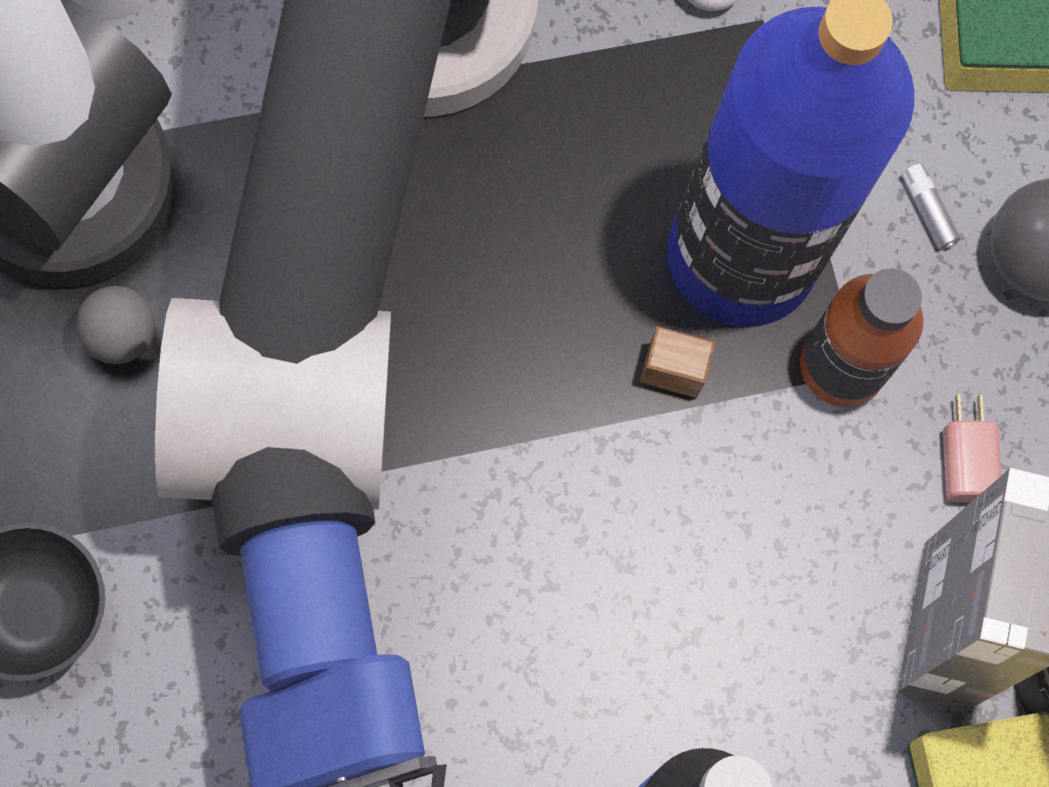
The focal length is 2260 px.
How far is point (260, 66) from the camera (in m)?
1.31
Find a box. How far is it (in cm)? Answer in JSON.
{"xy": [983, 597], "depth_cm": 108.6}
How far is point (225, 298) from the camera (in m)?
1.13
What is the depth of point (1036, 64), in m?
1.30
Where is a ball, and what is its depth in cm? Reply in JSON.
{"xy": [115, 324], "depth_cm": 121.6}
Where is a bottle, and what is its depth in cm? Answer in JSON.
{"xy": [789, 159], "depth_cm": 106.0}
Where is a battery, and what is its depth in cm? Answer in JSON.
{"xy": [931, 206], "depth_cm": 130.0}
